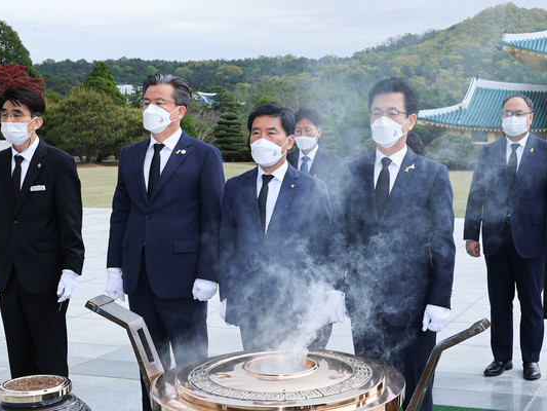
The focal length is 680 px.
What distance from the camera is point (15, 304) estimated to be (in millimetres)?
3258

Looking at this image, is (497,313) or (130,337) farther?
(497,313)

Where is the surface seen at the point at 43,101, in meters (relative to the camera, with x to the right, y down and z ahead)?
(-1.16, -0.53, 3.44)

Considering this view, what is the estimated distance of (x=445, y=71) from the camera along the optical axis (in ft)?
12.6

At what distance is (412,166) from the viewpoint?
2830mm

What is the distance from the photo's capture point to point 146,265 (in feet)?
10.2

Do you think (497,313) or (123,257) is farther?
(497,313)

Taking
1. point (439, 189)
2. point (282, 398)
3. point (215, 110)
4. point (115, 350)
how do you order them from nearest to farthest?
point (282, 398)
point (439, 189)
point (115, 350)
point (215, 110)

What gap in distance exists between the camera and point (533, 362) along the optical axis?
13.1ft

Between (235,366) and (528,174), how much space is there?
2.53 metres

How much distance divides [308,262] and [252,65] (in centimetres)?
170

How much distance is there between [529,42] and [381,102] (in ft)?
66.2

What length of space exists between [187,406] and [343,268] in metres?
1.15

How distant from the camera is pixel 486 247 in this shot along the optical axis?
13.5ft

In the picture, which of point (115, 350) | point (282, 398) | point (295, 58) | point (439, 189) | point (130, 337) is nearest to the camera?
point (282, 398)

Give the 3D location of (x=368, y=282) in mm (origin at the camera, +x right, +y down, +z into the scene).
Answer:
(395, 317, 2841)

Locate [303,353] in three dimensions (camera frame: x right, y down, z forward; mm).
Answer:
(97, 486, 2244)

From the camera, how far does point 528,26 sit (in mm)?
4318

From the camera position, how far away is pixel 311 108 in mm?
4586

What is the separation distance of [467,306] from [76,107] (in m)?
28.8

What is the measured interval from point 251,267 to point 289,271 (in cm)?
16

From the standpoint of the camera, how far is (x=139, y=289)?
315 centimetres
